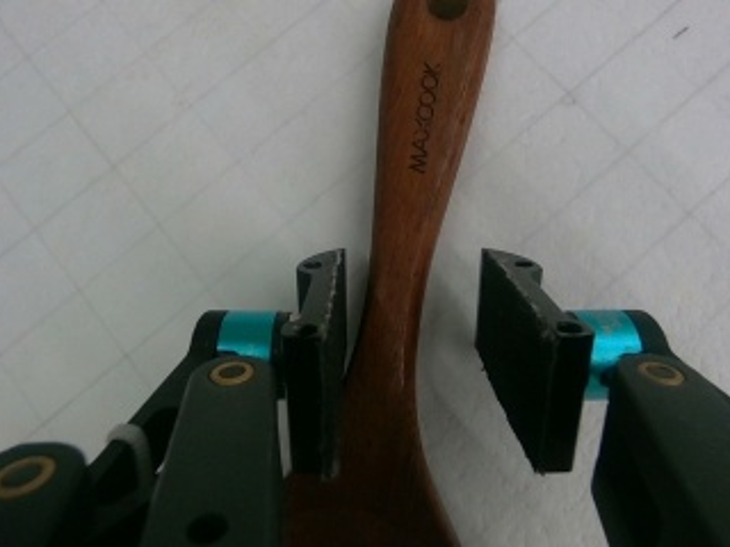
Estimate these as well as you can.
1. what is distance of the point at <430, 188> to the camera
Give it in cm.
Somewhere near 10.4 centimetres.
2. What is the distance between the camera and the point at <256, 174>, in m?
About 0.118 metres from the camera.
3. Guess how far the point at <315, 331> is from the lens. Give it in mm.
It's roughly 68 millimetres from the lens.
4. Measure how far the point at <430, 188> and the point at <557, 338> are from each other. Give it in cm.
Straight line: 4.8 centimetres.
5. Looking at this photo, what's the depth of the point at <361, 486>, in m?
The camera is 0.087 metres from the point at <361, 486>.
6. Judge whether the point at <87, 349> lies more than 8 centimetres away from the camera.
yes
